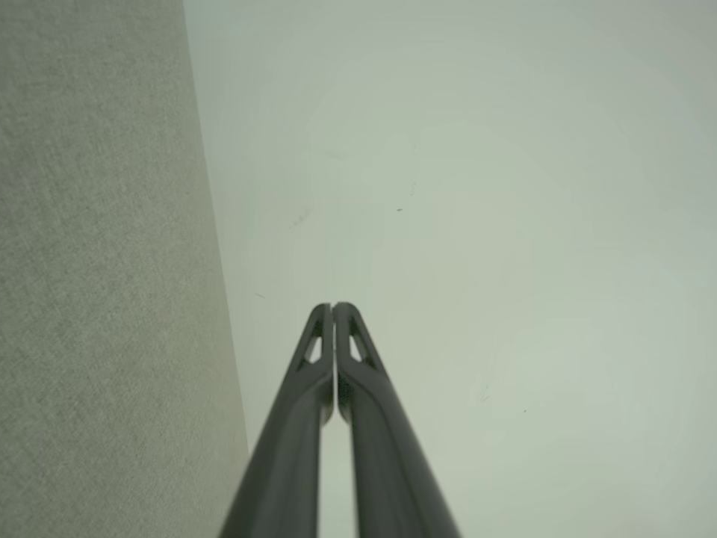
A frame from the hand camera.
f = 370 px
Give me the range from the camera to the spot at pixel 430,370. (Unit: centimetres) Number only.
73.5

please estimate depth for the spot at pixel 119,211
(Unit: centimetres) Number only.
18.2

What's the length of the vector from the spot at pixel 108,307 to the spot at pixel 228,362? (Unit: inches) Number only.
10.1

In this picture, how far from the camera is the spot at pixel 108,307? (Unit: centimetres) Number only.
17.6

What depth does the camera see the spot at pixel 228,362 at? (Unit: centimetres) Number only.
41.5

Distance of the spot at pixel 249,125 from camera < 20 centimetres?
No.

